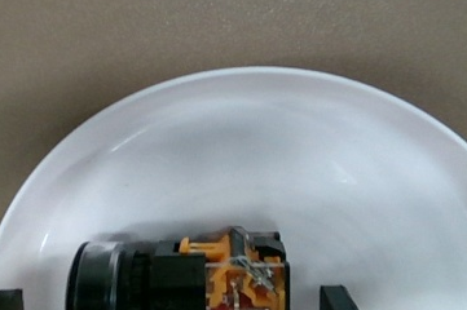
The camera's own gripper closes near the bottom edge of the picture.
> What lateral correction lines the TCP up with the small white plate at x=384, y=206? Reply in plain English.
70 millimeters right to line up with the small white plate at x=384, y=206.
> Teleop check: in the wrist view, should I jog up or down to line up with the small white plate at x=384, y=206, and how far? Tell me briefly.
Looks like 29 millimeters up.
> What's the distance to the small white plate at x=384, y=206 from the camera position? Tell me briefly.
Depth: 165 millimeters.
